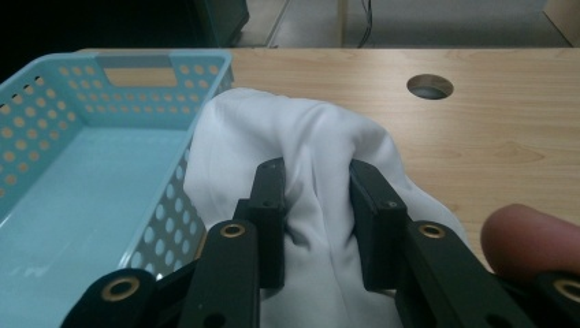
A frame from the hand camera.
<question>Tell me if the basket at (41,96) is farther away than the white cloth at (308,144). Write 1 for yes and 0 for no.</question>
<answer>1</answer>
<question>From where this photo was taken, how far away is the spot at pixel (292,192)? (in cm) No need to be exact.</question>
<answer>Its depth is about 9 cm.</answer>
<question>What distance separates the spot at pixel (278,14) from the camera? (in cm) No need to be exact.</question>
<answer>It's about 210 cm away.</answer>
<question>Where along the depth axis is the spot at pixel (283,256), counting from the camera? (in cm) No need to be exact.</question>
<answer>It's 8 cm away.</answer>
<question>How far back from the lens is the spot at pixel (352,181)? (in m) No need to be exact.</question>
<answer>About 0.09 m from the camera.</answer>
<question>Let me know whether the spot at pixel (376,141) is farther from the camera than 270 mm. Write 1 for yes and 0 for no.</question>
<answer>0</answer>
